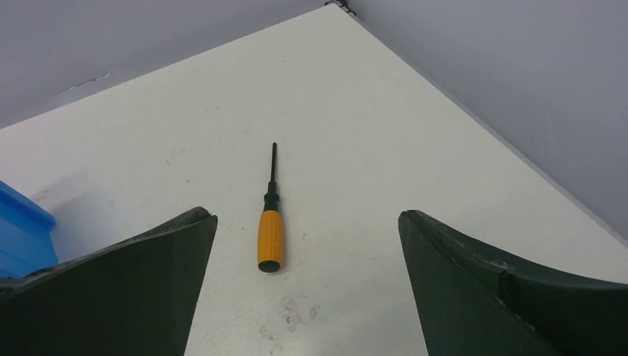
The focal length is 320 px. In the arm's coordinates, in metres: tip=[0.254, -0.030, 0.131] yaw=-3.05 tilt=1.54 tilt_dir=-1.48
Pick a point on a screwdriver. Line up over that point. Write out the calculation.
Screwdriver: pixel (270, 222)
Where the gripper would land: (339, 305)
Gap right in the image ≈ -0.056 m
Gap up in the image ≈ 0.070 m
Image right, in the arm's axes = (cos(yaw), sin(yaw)) = (cos(-3.05), sin(-3.05)) = (-0.996, -0.091)
Image up, in the arm's axes = (-sin(yaw), cos(yaw)) = (0.091, -0.996)
Move = gap right × image right + gap up × image up = -0.056 × (-0.996, -0.091) + 0.070 × (0.091, -0.996) = (0.062, -0.065) m
Goal = tip + move = (0.254, -0.030) + (0.062, -0.065) = (0.316, -0.095) m
Distance to move = √(0.062² + (-0.065)²) = 0.090 m
Lined up already (within 0.02 m)? 0.090 ≥ 0.02, so no
